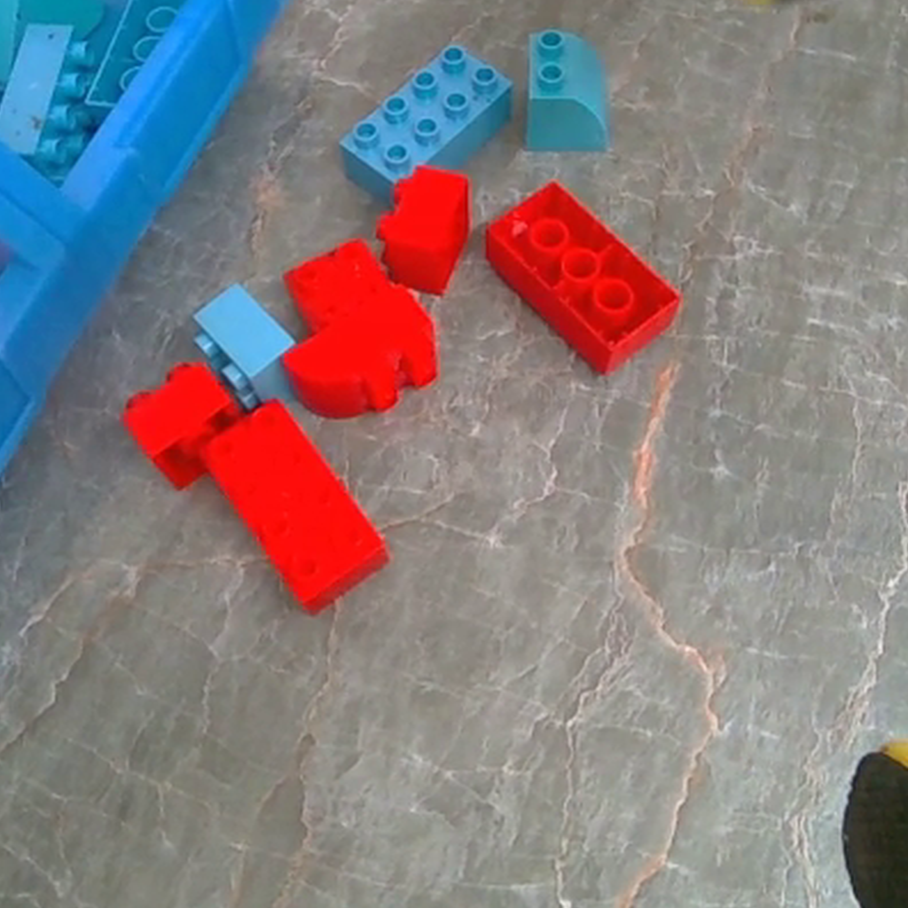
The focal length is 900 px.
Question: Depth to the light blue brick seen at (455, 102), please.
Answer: Seen from the camera, the light blue brick seen at (455, 102) lies at a depth of 33.9 centimetres.

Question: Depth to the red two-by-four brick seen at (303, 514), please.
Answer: Seen from the camera, the red two-by-four brick seen at (303, 514) lies at a depth of 28.2 centimetres.

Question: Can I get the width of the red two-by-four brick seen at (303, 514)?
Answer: Edge to edge, the red two-by-four brick seen at (303, 514) spans 3.1 centimetres.

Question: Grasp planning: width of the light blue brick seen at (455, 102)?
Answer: The real width of the light blue brick seen at (455, 102) is roughly 3.6 centimetres.

